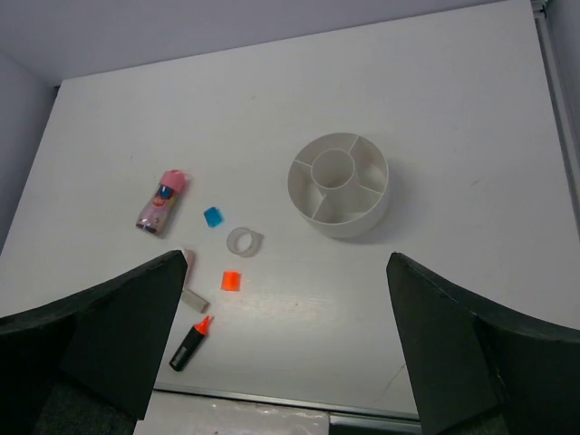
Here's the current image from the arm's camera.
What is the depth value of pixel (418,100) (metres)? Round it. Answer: 0.63 m
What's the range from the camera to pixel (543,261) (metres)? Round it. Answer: 0.49 m
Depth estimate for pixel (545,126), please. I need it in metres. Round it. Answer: 0.55 m
